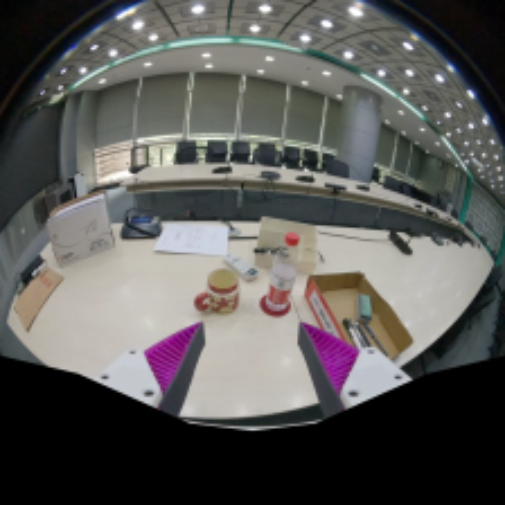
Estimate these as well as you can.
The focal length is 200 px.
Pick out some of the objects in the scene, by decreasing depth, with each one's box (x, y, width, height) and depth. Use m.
1. white paper sheet: [153, 223, 75, 32]; 0.783 m
2. beige box: [255, 216, 63, 59]; 0.718 m
3. white remote control: [223, 255, 36, 27]; 0.628 m
4. open cardboard box: [304, 273, 109, 88]; 0.588 m
5. green small box: [356, 293, 16, 29]; 0.510 m
6. red patterned mug: [194, 268, 45, 45]; 0.470 m
7. plastic bottle: [262, 232, 38, 84]; 0.444 m

